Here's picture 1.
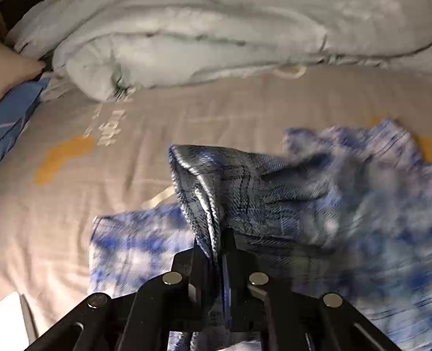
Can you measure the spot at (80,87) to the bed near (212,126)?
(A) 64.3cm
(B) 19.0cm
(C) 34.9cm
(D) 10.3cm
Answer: (C)
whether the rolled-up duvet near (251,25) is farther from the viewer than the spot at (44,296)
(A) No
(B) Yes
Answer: (B)
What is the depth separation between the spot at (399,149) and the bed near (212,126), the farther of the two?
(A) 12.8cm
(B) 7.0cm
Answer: (A)
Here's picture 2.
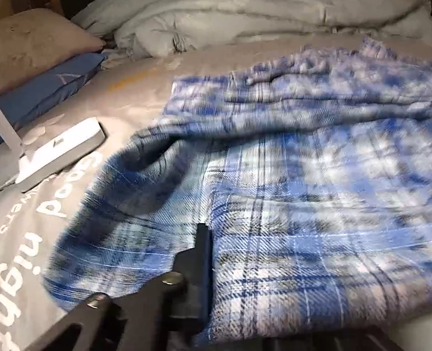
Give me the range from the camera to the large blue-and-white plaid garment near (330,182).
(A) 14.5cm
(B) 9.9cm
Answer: (A)
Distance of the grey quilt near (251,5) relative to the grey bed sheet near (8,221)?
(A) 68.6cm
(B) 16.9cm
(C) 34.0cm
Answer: (A)
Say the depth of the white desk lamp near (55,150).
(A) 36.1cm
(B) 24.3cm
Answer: (B)
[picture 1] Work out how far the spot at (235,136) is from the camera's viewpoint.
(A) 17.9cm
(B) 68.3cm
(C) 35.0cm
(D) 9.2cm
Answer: (C)
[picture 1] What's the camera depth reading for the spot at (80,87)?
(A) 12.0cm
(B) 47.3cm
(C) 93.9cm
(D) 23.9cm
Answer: (B)
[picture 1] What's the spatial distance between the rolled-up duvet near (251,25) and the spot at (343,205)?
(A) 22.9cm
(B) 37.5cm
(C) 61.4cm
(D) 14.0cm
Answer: (B)
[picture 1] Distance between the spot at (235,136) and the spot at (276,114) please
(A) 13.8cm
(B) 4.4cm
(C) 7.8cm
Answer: (C)
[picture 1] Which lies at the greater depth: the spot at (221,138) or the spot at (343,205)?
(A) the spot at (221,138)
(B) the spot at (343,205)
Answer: (A)
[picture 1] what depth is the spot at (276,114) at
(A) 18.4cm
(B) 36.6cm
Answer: (B)
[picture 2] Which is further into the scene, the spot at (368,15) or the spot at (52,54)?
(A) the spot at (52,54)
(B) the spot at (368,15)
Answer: (A)
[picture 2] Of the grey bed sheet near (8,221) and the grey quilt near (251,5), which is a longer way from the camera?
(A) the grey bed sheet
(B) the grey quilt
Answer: (B)
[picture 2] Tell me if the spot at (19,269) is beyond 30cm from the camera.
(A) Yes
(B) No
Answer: (B)
